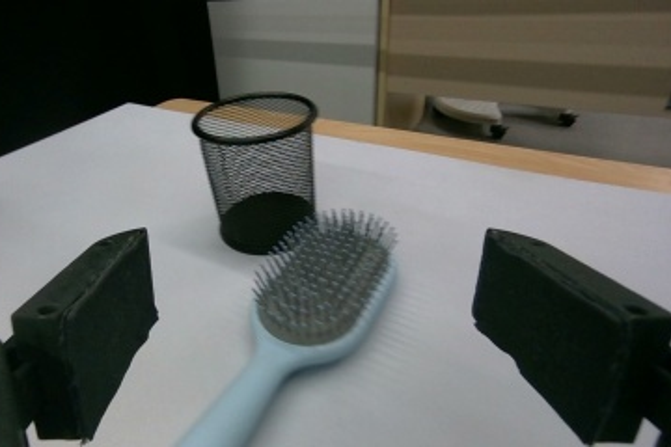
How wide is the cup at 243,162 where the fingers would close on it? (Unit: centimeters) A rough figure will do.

~8 cm

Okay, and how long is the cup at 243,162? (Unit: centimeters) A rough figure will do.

~13 cm

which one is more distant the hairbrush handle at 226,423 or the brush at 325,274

the brush

